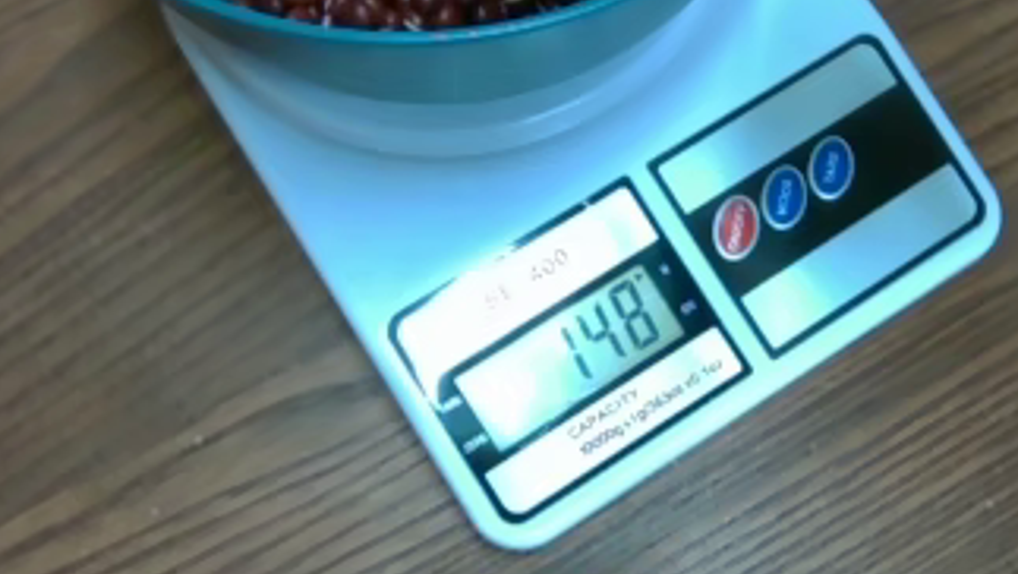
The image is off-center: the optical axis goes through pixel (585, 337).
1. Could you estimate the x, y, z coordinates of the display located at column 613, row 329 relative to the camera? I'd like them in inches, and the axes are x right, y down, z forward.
(0.3, -0.1, 9.5)
